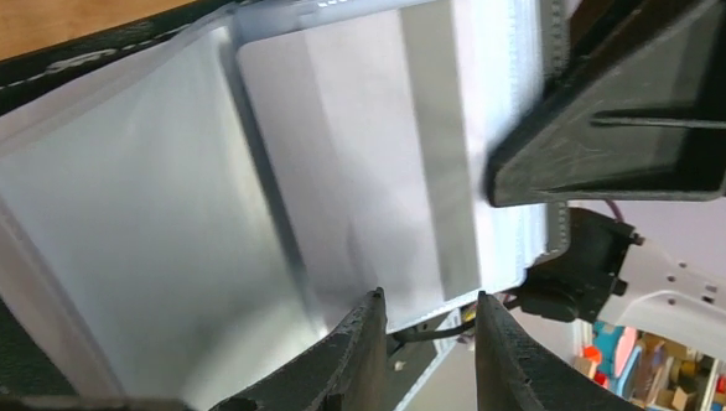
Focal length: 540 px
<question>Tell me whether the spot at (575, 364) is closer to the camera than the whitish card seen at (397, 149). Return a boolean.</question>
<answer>False</answer>
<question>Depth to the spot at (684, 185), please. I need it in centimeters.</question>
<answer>15.6 centimeters.</answer>
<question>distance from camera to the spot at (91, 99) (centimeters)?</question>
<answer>10.4 centimeters.</answer>
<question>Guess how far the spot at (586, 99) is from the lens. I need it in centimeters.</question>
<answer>13.8 centimeters.</answer>
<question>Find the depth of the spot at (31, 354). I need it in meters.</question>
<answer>0.112 meters.</answer>
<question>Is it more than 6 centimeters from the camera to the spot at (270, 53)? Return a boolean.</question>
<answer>True</answer>
